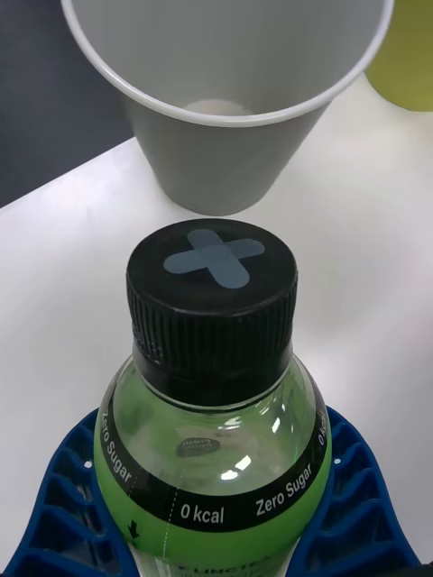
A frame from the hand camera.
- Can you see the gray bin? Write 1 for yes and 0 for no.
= 1
